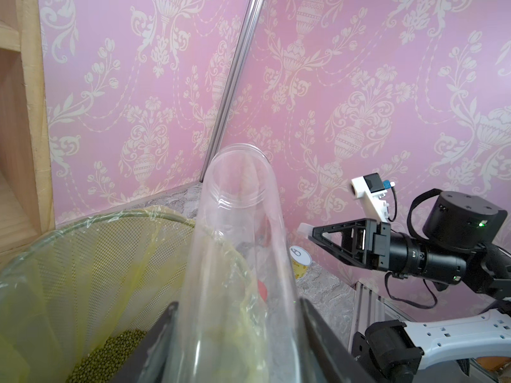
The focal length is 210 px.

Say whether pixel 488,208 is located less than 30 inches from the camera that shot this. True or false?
True
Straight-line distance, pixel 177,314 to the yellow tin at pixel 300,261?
24.3 inches
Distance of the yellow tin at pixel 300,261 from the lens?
26.1 inches
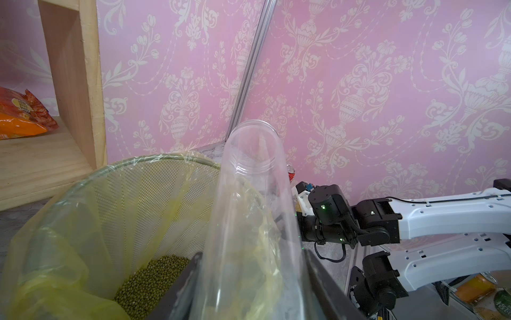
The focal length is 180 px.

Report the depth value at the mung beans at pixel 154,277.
13.9 inches
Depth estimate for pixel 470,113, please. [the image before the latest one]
22.4 inches
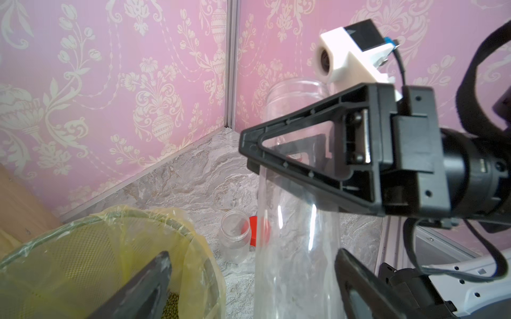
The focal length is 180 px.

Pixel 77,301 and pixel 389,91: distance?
15.9 inches
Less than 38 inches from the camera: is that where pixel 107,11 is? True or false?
True
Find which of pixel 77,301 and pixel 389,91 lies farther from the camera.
Pixel 77,301
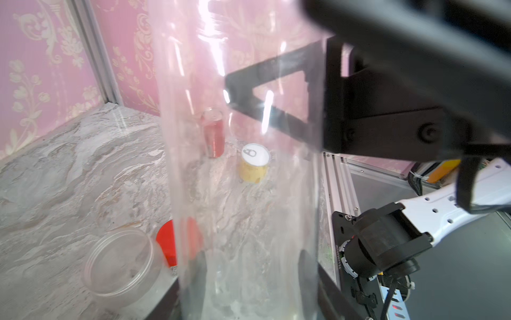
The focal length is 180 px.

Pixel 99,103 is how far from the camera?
22.9 inches
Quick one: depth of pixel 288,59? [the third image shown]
24.1 inches
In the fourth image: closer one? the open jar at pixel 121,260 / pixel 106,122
The open jar at pixel 121,260
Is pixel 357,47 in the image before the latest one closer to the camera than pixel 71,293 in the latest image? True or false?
True
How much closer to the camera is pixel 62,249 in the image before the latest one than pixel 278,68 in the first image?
21.8 inches
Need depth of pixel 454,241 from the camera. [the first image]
12.1 inches
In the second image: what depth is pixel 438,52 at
20.4 inches
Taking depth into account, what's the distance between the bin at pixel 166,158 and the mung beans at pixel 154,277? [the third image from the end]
9.5 inches
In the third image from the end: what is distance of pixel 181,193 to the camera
12.2 inches
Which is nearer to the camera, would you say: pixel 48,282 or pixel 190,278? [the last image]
Pixel 190,278
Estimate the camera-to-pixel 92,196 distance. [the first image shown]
22.8 inches
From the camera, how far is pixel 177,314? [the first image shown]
3.3 inches
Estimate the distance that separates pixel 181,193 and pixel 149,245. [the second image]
5.0 inches
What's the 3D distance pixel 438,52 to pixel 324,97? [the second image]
12.8 inches
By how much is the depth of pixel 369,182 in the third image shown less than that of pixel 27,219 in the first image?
7.0 inches
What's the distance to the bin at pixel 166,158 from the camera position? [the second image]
11.0 inches
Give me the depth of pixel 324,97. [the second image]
28.2 inches
